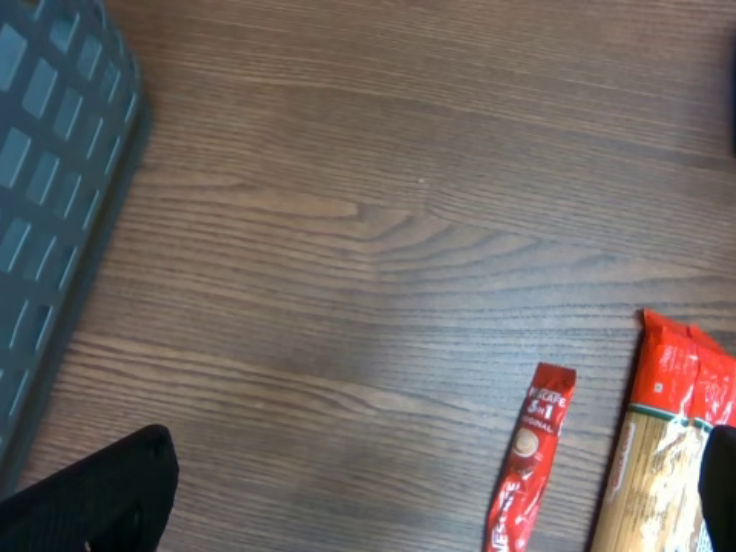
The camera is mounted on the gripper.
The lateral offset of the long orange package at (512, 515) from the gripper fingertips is 5.0 centimetres to the right.
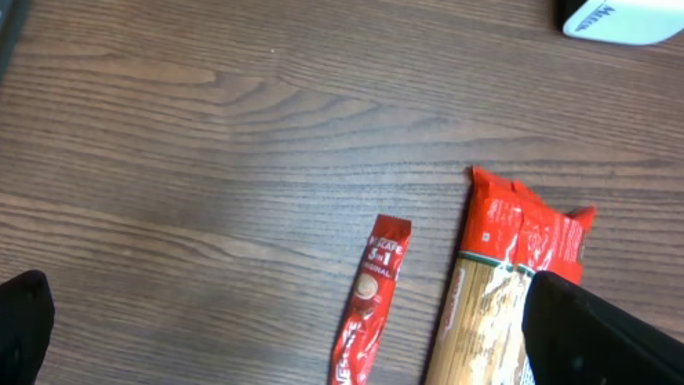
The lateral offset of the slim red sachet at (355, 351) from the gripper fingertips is 5.0 centimetres to the right.
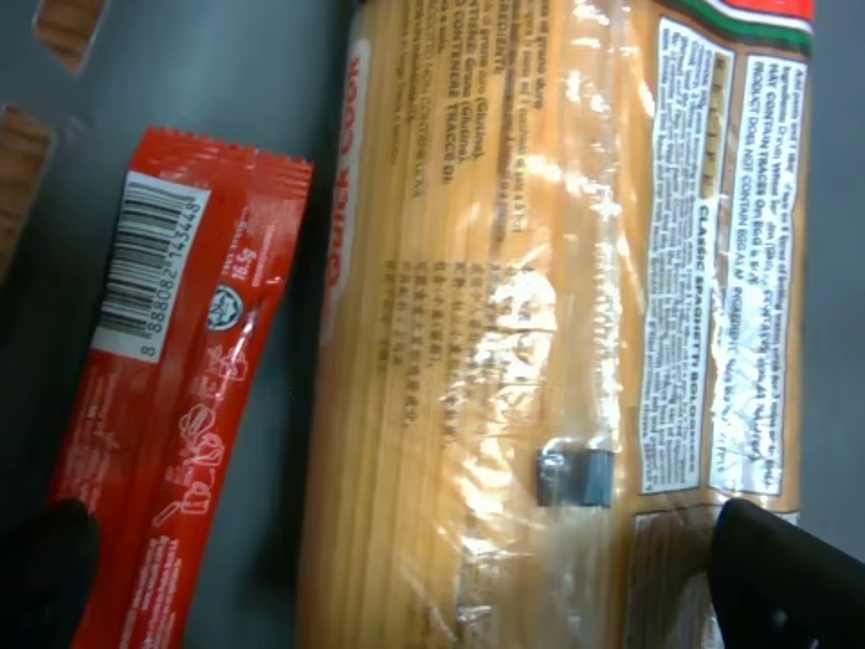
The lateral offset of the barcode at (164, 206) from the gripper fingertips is 3.7 centimetres to the left.
